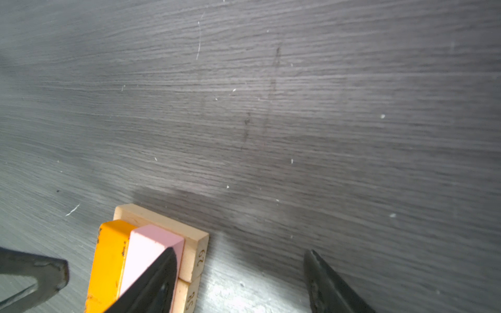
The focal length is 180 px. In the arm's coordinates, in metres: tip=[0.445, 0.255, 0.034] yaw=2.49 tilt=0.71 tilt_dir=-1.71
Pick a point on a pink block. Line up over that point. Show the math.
Pink block: pixel (151, 244)
Where the gripper would land: (248, 247)
Gap right in the picture ≈ -0.046 m
Gap up in the picture ≈ 0.005 m
Picture right, in the arm's axes = (cos(yaw), sin(yaw)) = (cos(2.49), sin(2.49)) = (-0.795, 0.606)
Picture up, in the arm's axes = (-sin(yaw), cos(yaw)) = (-0.606, -0.795)
Move = gap right × picture right + gap up × picture up = -0.046 × (-0.795, 0.606) + 0.005 × (-0.606, -0.795) = (0.034, -0.032) m
Target = tip + move = (0.445, 0.255) + (0.034, -0.032) = (0.479, 0.223) m
Distance to move = √(0.034² + (-0.032)²) = 0.047 m
Lined up before the move (within 0.02 m)? 0.047 ≥ 0.02, so no
